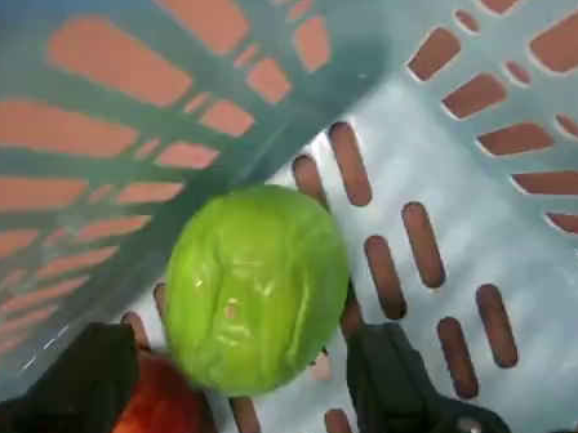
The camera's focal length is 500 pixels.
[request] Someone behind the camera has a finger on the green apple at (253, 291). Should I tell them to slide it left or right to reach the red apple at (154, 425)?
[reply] Left
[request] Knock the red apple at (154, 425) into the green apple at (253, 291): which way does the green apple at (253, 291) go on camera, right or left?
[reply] Right
